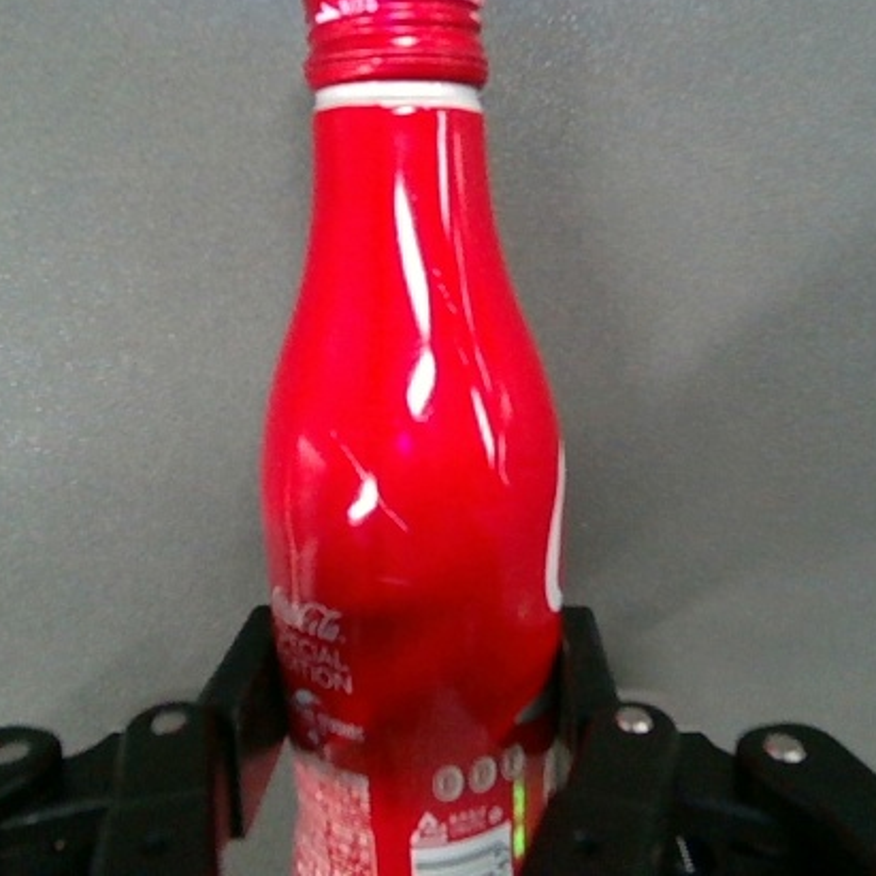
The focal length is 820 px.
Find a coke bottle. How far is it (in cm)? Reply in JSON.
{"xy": [414, 448], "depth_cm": 11.4}
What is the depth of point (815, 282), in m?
0.16
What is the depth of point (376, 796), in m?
0.12
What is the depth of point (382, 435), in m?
0.11
